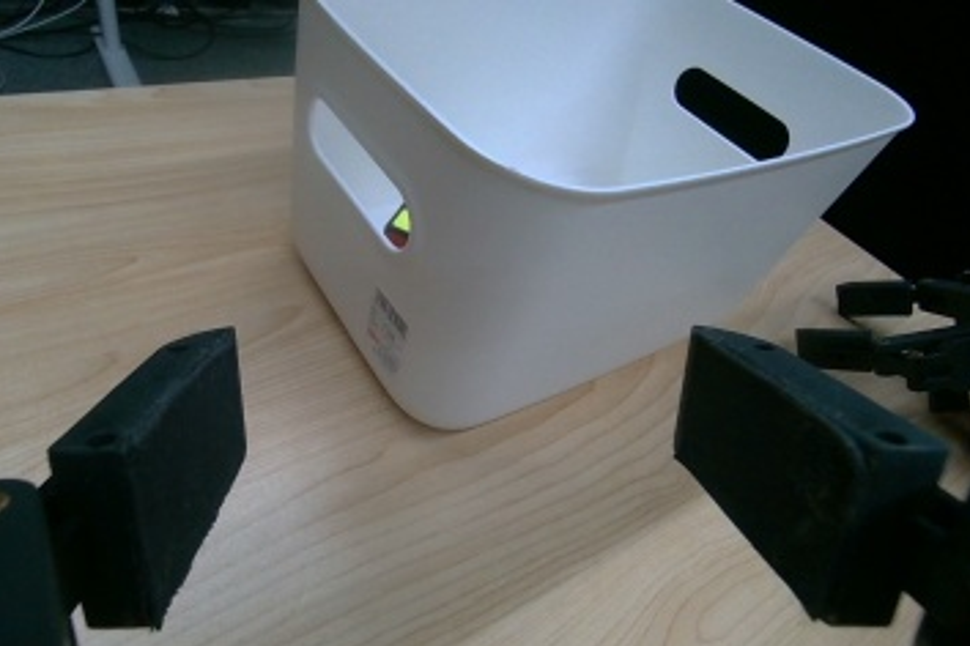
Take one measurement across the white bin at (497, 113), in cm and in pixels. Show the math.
True span ≈ 25.6 cm
Opposite edges: (294, 214), (820, 214)
Apparent span = 820 − 294 = 526 px
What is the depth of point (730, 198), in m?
0.21
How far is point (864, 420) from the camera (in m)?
0.07
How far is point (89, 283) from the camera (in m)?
0.30
